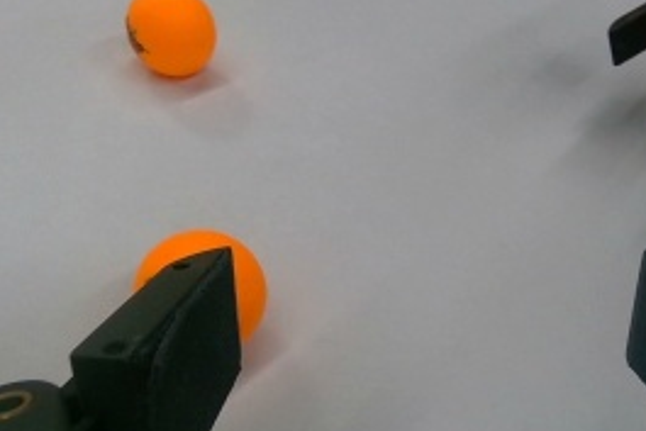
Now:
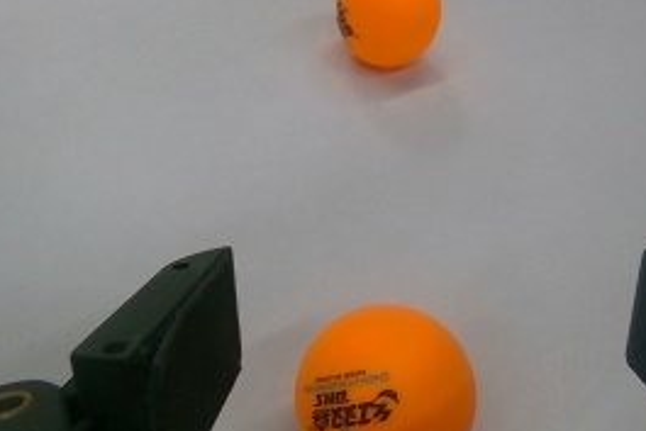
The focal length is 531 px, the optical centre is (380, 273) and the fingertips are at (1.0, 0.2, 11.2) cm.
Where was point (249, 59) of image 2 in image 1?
[54, 77]
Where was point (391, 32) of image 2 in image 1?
[177, 47]
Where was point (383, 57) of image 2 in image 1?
[175, 68]
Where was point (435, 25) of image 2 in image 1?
[213, 40]
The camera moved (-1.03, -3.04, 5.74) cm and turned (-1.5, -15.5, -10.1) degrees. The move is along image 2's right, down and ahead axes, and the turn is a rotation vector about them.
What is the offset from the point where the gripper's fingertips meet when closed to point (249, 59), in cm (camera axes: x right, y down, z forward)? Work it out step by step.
In image 1: (54, 77)
Lens distortion: small, but the parallax is too slight for a reliable depth
Depth by eye ≈ 20.9 cm
Right of the camera = (x - centre x) * depth / focal length = (249 - 380) * 20.9 / 531 = -5.2 cm
Down from the camera = (y - centre y) * depth / focal length = (59 - 273) * 20.9 / 531 = -8.4 cm
From the fingertips = (right, down, depth) - fingertips = (-5.2, -8.4, 20.9) - (1.0, 0.2, 11.2) = (-6.2, -8.6, 9.7) cm
Between the fingers? no
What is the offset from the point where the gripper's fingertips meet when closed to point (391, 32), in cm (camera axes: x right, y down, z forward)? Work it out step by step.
In image 1: (177, 47)
Lens distortion: small, but the parallax is too slight for a reliable depth
Depth by eye ≈ 19.3 cm
Right of the camera = (x - centre x) * depth / focal length = (391 - 380) * 19.3 / 531 = 0.4 cm
Down from the camera = (y - centre y) * depth / focal length = (32 - 273) * 19.3 / 531 = -8.8 cm
From the fingertips = (right, down, depth) - fingertips = (0.4, -8.8, 19.3) - (1.0, 0.2, 11.2) = (-0.6, -9.0, 8.1) cm
Between the fingers? no
